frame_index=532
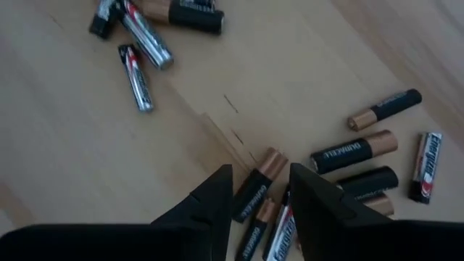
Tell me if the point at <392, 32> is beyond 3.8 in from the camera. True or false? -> true
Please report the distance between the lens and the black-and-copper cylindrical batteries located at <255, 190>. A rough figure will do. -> 6 in
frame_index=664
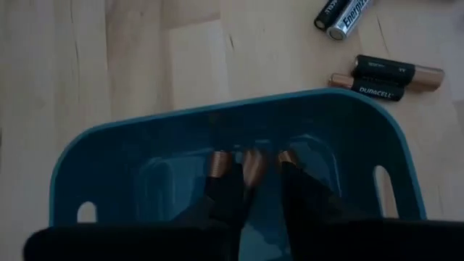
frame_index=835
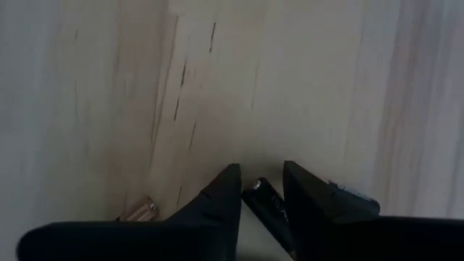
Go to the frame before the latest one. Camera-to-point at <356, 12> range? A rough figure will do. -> 6 in
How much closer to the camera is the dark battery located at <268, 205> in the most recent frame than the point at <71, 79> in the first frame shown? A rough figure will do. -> 2 in
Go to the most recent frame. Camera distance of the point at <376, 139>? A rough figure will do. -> 5 in
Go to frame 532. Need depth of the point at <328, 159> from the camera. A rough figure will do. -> 6 in
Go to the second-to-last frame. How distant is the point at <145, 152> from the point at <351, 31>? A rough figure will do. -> 6 in
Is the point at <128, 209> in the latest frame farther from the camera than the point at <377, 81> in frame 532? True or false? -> false
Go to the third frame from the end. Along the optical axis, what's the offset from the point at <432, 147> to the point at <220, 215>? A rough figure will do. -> -3 in
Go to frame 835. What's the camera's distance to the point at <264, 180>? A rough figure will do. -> 4 in
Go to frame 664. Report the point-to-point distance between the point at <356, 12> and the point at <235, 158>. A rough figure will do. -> 5 in
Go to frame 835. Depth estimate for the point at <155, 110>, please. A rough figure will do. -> 4 in
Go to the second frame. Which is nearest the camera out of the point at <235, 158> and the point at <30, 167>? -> the point at <235, 158>
